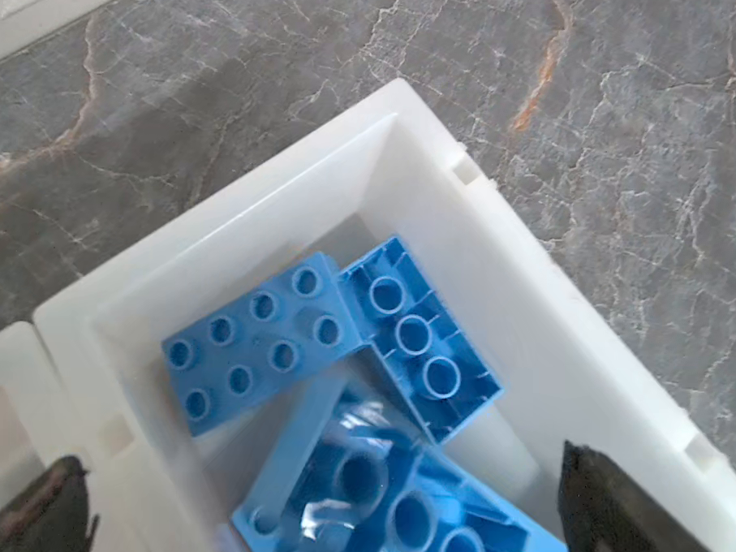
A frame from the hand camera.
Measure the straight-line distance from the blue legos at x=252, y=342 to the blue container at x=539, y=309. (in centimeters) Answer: About 8.9 cm apart.
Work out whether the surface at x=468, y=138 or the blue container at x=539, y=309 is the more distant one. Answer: Probably the surface at x=468, y=138.
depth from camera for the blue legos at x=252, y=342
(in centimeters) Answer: Somewhere near 18.1 cm.
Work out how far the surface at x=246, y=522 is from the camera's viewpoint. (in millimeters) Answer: It's 176 mm away.
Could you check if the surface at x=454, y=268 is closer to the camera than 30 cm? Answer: yes
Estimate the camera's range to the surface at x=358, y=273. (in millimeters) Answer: I'd estimate 203 mm.
